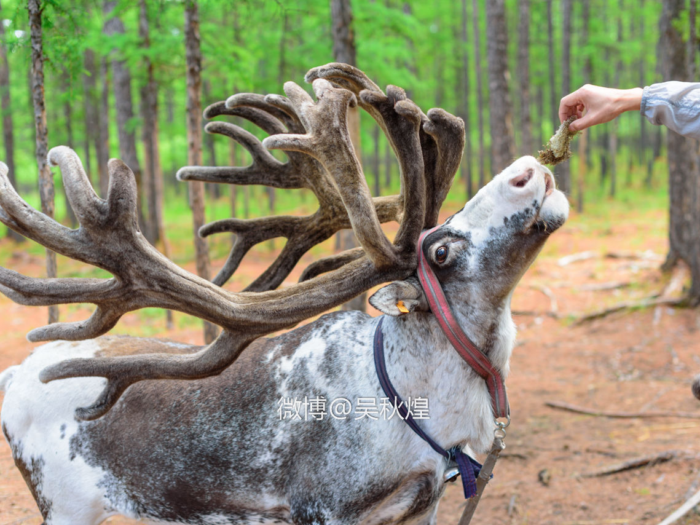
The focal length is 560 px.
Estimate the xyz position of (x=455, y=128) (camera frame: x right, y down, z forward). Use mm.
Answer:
(548, -697, 2922)

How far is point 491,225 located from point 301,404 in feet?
4.09

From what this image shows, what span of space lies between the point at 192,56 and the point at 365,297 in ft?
10.7

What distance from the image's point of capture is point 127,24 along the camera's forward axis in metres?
17.8

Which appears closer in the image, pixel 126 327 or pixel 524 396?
pixel 524 396

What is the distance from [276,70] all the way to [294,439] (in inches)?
663

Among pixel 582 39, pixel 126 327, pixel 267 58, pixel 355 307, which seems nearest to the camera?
pixel 355 307

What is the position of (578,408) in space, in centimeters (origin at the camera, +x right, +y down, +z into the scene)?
(266, 171, 654)

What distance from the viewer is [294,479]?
8.73ft

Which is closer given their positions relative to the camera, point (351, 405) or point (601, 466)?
point (351, 405)

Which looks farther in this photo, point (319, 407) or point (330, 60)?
point (330, 60)

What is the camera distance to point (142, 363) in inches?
109

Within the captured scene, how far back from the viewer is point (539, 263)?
14816mm

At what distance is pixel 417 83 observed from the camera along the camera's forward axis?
14.9 m

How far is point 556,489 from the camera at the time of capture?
4.87 metres

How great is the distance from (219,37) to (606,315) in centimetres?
1039

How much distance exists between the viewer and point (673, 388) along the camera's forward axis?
22.4 ft

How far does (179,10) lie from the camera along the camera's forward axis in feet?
40.3

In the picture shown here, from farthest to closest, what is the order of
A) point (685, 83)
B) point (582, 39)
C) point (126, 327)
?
point (582, 39)
point (126, 327)
point (685, 83)

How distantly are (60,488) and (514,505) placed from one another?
11.2 feet

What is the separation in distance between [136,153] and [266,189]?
12.4 metres

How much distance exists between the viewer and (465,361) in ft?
8.58

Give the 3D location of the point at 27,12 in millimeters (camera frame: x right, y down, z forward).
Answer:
(-2795, -2164, 4880)
